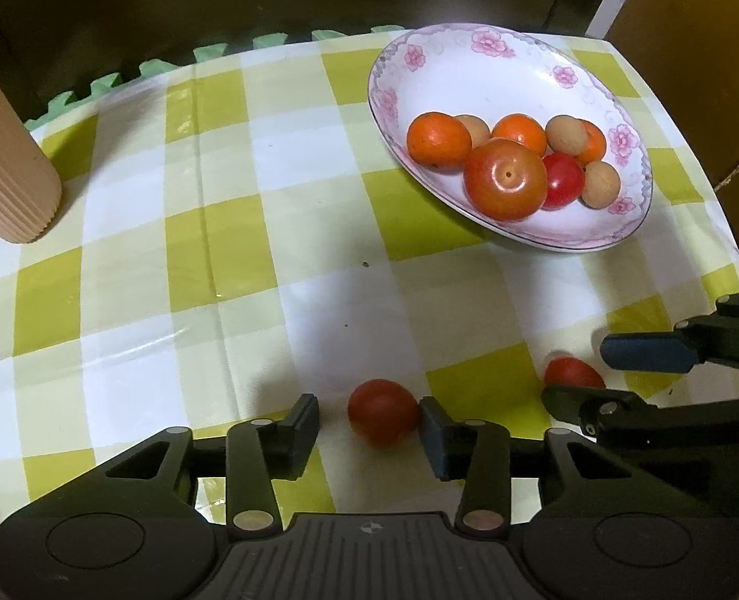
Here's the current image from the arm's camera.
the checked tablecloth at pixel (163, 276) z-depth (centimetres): 17.8
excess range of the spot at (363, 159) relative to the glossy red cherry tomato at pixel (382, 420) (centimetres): 7.1
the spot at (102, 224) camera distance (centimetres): 18.3
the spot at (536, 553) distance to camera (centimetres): 4.7
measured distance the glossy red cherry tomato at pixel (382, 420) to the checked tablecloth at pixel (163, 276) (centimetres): 12.8
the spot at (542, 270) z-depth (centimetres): 19.8
